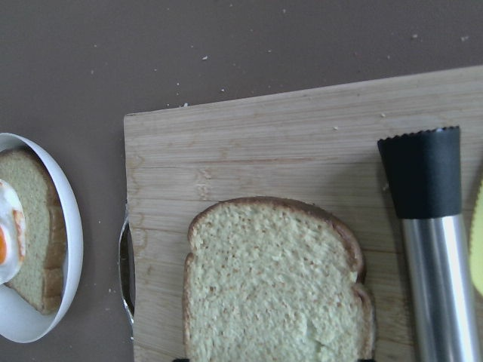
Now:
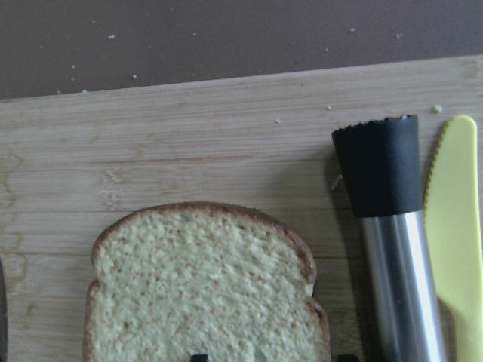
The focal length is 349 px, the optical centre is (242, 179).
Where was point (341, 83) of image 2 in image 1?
[395, 92]
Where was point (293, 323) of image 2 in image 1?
[339, 303]
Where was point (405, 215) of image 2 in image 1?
[442, 219]
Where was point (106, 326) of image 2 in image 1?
[198, 287]
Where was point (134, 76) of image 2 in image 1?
[222, 90]
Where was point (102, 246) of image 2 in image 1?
[194, 228]
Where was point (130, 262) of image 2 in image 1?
[214, 241]
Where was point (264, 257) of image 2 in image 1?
[316, 246]
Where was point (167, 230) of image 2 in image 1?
[240, 218]
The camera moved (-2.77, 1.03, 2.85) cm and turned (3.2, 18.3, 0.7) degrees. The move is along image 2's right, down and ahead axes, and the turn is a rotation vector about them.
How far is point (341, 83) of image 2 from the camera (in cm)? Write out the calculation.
Match in image 1: (395, 92)
Lens distortion: small
Corrected for the turn = (395, 92) rotated by (-3.2, -18.3, -0.7) degrees = (273, 118)
Disparity in x = 273 - 341 = -68 px
Pixels from centre = 273 - 242 = 31 px
Depth = (focal length × move right - pixels from centre × move ahead) / disparity = (349 × (-2.77) - 31 × 2.85) / (-68) = (-966.73 - 88.35) / (-68) = -1055.08 / (-68) = 15.5 cm
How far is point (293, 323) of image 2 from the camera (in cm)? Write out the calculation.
Match in image 1: (339, 303)
Lens distortion: small
Corrected for the turn = (339, 303) rotated by (-3.2, -18.3, -0.7) degrees = (228, 320)
Disparity in x = 228 - 293 = -65 px
Pixels from centre = 228 - 242 = -14 px
Depth = (focal length × move right - pixels from centre × move ahead) / disparity = (349 × (-2.77) - (-14) × 2.85) / (-65) = (-966.73 - (-39.9)) / (-65) = -926.83 / (-65) = 14.3 cm
